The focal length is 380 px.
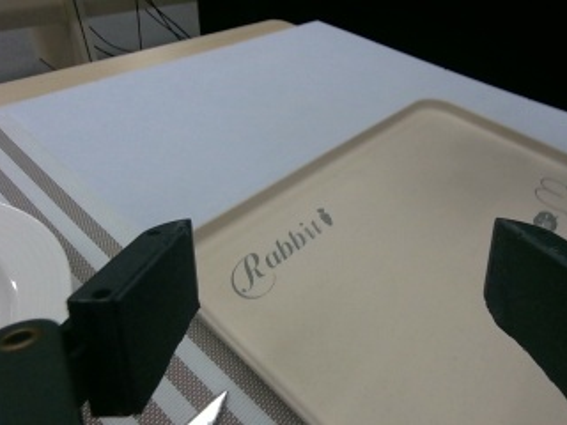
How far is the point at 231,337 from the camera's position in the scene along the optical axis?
22.1cm

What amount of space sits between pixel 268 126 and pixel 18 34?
1157 millimetres

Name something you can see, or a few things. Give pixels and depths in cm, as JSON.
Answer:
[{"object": "tray", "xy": [431, 257], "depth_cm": 27.3}]

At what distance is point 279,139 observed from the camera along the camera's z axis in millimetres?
385

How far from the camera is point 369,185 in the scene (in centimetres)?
33.1

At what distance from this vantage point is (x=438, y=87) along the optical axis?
0.509m

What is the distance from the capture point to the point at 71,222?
283mm

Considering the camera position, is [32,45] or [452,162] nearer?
[452,162]

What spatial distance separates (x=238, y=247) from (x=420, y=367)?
139 mm

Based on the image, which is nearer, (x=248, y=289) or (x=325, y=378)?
(x=325, y=378)

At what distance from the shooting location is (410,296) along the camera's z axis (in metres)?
0.248

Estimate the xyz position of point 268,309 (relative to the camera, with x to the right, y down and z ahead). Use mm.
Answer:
(-9, 59, 236)

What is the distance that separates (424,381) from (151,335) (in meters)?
0.182

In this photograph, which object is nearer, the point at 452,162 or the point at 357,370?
the point at 357,370

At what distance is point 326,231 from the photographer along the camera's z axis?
0.287 meters

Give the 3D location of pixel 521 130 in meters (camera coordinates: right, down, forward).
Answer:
(0.281, -0.097, 0.431)

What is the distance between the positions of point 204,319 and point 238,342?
0.023m

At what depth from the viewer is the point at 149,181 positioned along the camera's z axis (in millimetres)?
323
